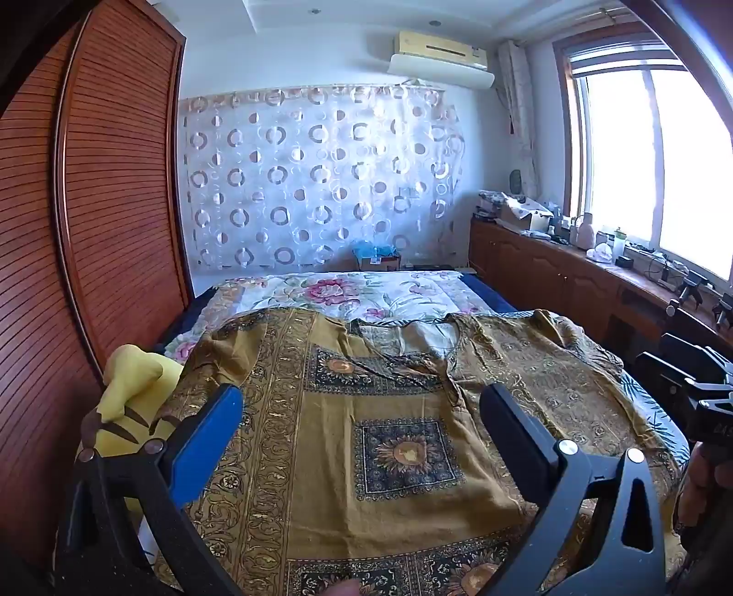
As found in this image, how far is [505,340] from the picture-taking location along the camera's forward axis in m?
0.436

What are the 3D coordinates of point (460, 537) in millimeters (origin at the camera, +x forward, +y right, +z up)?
(158, 80, -180)

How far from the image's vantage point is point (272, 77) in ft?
4.923

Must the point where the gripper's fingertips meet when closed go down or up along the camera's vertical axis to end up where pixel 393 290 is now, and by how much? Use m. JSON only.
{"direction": "up", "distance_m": 0.118}

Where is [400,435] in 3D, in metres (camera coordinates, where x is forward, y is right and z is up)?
(0.271, 0.043, -0.131)

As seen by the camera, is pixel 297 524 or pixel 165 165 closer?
pixel 297 524

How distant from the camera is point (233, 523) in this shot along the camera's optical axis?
0.166m

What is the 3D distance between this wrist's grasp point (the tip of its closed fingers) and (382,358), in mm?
270

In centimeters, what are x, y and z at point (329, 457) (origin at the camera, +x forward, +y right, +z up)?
(24.2, -2.8, -14.1)

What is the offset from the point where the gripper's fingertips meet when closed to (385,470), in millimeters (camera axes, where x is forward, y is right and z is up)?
(100, 25, -114)

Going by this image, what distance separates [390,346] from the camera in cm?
42.5

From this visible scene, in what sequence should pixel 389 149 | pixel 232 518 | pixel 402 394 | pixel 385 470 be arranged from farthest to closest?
1. pixel 389 149
2. pixel 402 394
3. pixel 385 470
4. pixel 232 518

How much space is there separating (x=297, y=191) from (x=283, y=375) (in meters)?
1.868

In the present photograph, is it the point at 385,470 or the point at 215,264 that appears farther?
the point at 215,264

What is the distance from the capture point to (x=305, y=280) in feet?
4.666

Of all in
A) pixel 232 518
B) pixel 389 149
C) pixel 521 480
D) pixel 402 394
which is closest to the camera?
pixel 521 480

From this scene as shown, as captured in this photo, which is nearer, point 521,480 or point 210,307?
point 521,480

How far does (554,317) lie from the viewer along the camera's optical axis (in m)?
0.481

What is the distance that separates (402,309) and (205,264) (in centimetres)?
170.2

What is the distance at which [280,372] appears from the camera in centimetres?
32.8

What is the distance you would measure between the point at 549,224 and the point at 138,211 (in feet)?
7.481

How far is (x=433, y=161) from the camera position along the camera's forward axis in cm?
192.2

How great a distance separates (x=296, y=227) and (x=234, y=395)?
6.757 feet

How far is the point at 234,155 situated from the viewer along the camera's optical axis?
1.708 m

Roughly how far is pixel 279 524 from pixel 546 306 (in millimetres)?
1730

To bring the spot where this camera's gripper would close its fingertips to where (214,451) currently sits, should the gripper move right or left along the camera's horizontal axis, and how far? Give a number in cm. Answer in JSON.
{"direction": "left", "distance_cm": 4.9}

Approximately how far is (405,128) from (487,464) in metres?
2.189
